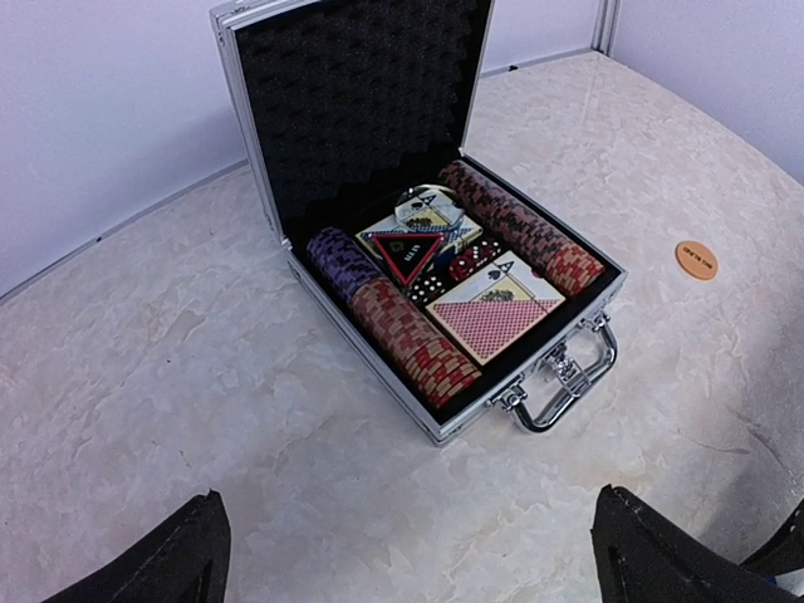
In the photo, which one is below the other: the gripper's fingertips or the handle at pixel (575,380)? the gripper's fingertips
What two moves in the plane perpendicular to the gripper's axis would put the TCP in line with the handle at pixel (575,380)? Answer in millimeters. right 123 mm, down 94 mm
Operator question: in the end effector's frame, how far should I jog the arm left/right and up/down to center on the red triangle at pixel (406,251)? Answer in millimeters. right 3 mm, down 31 mm
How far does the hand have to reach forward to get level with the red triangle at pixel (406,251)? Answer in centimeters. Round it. about 27 cm
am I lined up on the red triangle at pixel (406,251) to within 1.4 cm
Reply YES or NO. NO
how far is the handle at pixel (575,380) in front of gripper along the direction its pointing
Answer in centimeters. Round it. about 18 cm
